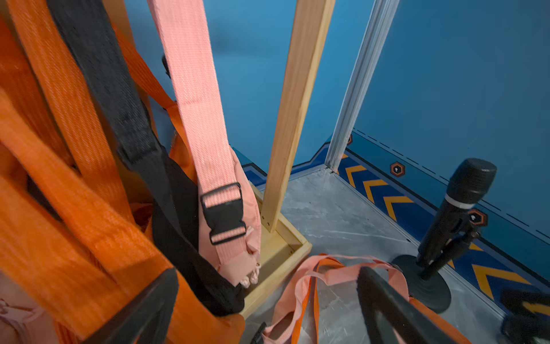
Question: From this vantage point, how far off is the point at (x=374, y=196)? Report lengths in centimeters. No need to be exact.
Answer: 68cm, roughly.

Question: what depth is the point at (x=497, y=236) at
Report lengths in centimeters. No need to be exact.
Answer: Somewhere near 44cm.

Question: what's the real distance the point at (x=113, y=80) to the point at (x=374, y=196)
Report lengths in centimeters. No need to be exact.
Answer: About 75cm.

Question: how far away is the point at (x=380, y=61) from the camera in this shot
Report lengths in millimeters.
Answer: I'd estimate 569mm.

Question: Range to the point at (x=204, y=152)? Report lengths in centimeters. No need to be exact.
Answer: Approximately 18cm.

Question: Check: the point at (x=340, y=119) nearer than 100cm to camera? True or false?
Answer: true

